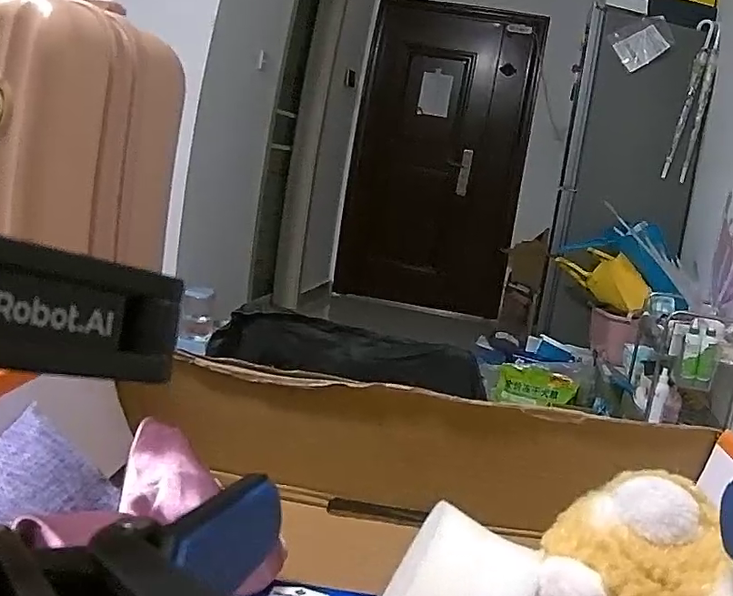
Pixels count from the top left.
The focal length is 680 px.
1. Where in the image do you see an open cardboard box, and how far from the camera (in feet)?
(429, 439), 1.0 feet
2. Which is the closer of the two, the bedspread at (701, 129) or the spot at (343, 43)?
No bedspread in view, so I can't say.
